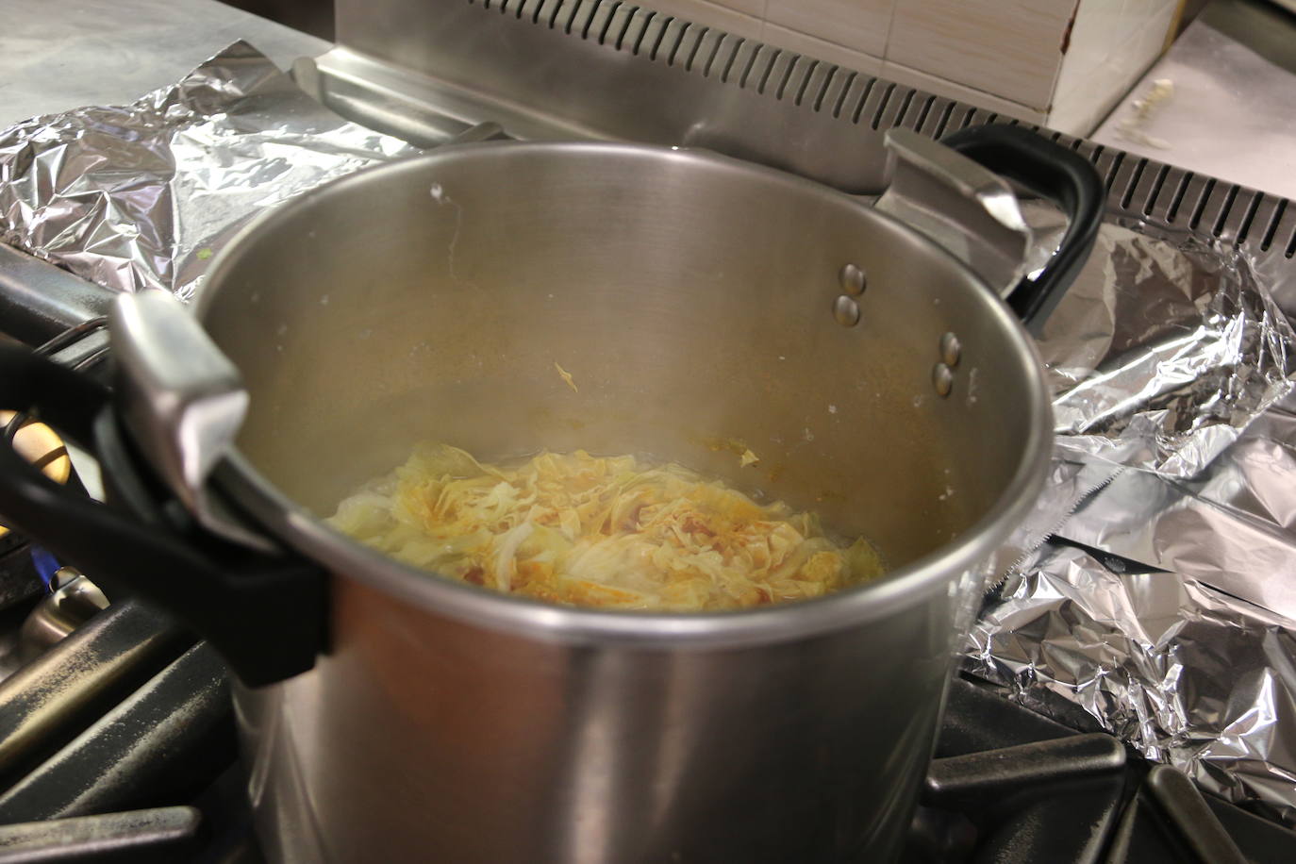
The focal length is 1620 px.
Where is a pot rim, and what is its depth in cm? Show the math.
Position in the image: (641, 621)
Edge pixels: (234, 452), (1024, 510)
Size in the image = √((1024 − 234)² + (510 − 452)²) = 792 px
Physical size ≈ 23.0 cm
Distance = focal length × physical size ÷ size in the image = 1620 × 23.0 ÷ 792 = 47.0 cm
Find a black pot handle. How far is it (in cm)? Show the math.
Position in the image: (1053, 187)
Edge pixels: (1016, 127), (1068, 285)
Size in the image = √((1068 − 1016)² + (285 − 127)²) = 166 px
Physical size ≈ 6.6 cm
Distance = focal length × physical size ÷ size in the image = 1620 × 6.6 ÷ 166 = 64.4 cm
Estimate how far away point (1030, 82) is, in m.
0.84
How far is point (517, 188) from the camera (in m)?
0.68
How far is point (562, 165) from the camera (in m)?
0.68
